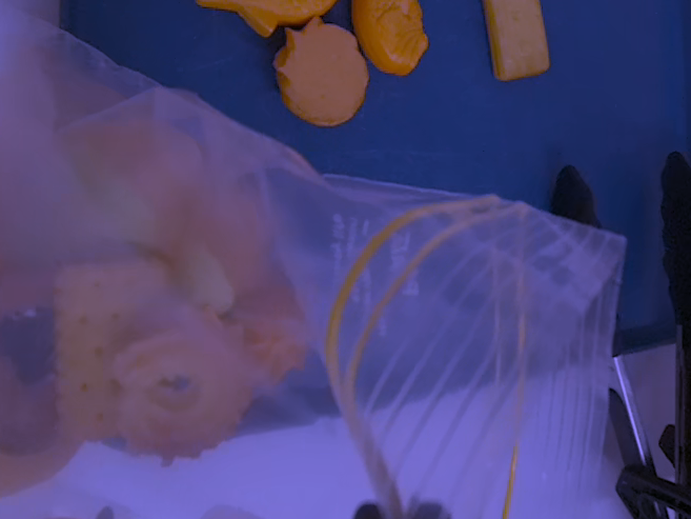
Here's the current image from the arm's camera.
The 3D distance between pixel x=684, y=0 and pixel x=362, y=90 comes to 26.6 cm.
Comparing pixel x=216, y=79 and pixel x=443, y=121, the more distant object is pixel x=443, y=121.
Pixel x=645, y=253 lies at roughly 40.9 cm from the camera.
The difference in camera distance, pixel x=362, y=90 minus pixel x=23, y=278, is 6.1 cm.
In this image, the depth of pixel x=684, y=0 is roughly 42.0 cm.
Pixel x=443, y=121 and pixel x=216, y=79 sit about 11.2 cm from each other.
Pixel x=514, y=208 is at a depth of 34.1 cm.
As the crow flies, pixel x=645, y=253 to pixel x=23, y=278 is 33.1 cm.
